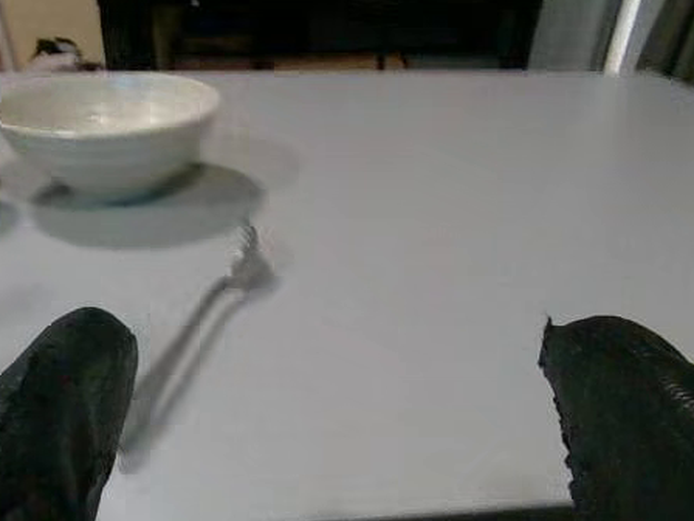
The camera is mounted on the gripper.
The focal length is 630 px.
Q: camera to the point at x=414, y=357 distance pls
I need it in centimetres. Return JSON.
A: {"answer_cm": 29.0}
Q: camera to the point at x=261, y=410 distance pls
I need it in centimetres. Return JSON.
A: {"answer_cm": 25.2}
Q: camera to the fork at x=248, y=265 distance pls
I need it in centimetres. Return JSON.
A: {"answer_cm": 35.1}
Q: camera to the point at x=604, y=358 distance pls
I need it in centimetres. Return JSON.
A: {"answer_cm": 8.7}
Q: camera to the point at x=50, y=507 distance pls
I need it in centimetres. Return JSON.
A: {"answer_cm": 6.4}
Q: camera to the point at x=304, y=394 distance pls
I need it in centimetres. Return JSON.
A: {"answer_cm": 26.2}
